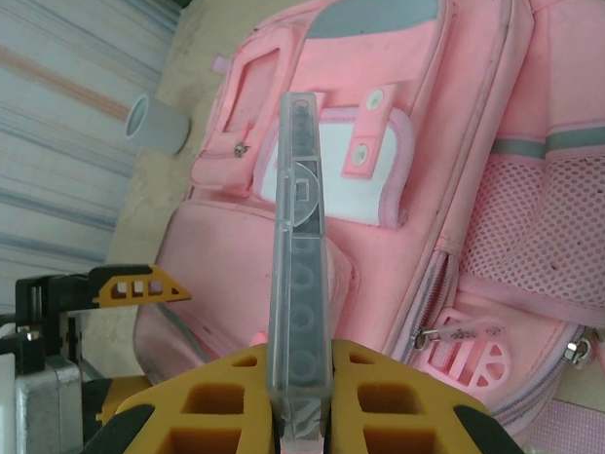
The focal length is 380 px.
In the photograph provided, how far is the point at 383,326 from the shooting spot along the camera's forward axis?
19.0 centimetres

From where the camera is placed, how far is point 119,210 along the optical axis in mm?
786

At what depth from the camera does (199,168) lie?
36.5 centimetres

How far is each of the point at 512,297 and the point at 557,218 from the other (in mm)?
41

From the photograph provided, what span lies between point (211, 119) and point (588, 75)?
0.314 meters

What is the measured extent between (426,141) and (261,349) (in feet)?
0.515

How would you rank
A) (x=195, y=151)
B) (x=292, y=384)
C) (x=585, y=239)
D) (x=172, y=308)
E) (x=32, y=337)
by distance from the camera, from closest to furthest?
(x=292, y=384), (x=585, y=239), (x=32, y=337), (x=172, y=308), (x=195, y=151)

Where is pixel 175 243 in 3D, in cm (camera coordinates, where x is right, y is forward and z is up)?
(-11.2, 33.8, -1.4)

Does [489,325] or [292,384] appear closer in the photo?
[292,384]

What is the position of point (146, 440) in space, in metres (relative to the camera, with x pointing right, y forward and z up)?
(-0.023, 0.055, -0.031)

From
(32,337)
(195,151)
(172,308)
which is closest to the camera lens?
(32,337)

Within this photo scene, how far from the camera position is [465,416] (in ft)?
0.197

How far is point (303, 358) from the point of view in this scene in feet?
0.213

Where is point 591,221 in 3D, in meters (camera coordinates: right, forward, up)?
(0.124, 0.160, 0.002)

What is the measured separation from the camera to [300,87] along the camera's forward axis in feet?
0.903

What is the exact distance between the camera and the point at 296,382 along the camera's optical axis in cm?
6.2

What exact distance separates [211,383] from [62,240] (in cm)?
78.1

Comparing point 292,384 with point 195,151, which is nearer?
point 292,384

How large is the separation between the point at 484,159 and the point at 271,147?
0.149 meters

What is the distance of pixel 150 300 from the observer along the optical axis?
254 millimetres

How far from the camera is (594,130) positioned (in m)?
0.169

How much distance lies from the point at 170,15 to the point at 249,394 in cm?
96.8

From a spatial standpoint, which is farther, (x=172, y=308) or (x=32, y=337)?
(x=172, y=308)
